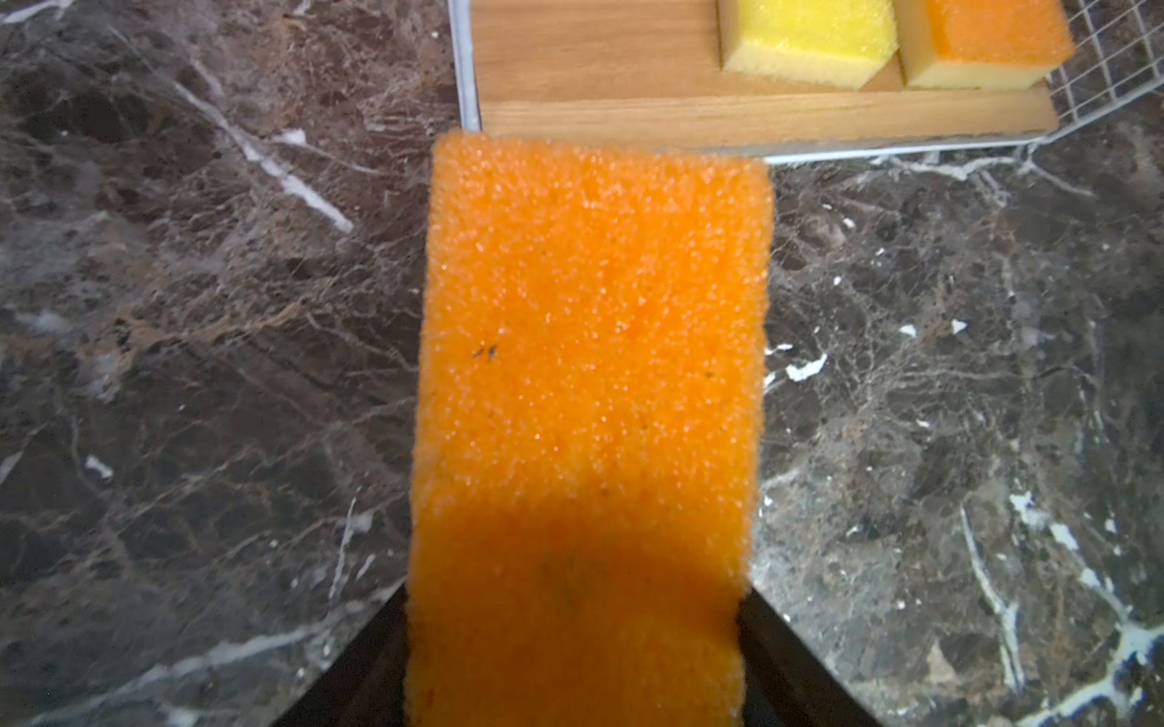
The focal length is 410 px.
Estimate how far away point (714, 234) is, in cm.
7.3
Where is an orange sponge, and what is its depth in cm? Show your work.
Pixel: (592, 377)
Edges: (416, 428), (759, 450)
Apparent span = √((759 − 416)² + (450 − 428)²) = 344 px
True span ≈ 6.2 cm
Depth = focal length × true span ÷ apparent span = 410 × 6.2 ÷ 344 = 7.4 cm
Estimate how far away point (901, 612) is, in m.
0.17
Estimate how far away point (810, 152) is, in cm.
18.9
